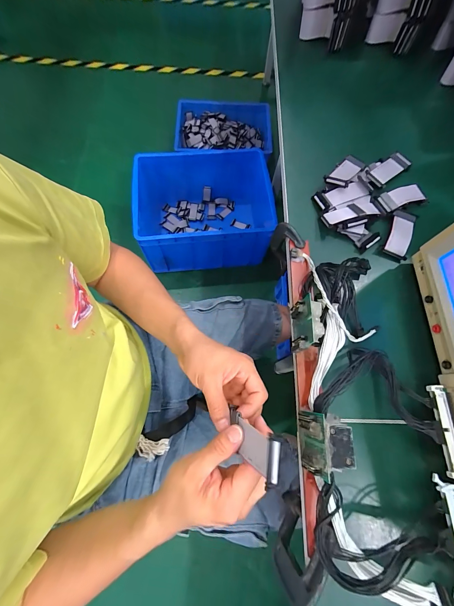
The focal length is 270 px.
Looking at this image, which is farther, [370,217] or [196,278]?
[196,278]

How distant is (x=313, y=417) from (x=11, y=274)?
326mm

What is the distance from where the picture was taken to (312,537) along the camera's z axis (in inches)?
12.45

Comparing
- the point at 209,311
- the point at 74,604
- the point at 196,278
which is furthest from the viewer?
the point at 196,278

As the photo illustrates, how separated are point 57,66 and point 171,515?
275.8cm

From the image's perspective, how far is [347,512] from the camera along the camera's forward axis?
33.2 cm

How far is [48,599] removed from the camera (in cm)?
30.0

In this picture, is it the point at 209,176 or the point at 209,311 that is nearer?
the point at 209,311

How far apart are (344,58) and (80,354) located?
2.854 ft

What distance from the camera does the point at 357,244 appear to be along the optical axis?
447 mm

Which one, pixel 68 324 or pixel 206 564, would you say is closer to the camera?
pixel 68 324

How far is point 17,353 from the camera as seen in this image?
0.687 feet

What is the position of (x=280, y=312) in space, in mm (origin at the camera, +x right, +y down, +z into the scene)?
(133, 22, 672)

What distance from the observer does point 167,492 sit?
0.268 meters

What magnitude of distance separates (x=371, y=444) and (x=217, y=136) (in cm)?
152.6

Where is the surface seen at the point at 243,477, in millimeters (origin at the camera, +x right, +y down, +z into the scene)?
(15, 165, 257)

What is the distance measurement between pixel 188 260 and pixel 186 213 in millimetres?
342

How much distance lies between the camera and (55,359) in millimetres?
244

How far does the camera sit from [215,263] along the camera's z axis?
3.945ft

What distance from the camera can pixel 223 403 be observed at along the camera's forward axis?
0.306 metres

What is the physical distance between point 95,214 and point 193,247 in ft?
2.250

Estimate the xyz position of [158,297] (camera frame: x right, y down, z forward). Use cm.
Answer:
(-10.3, -0.9, 39.9)

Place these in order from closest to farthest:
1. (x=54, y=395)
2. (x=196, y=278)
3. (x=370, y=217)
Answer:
(x=54, y=395) < (x=370, y=217) < (x=196, y=278)
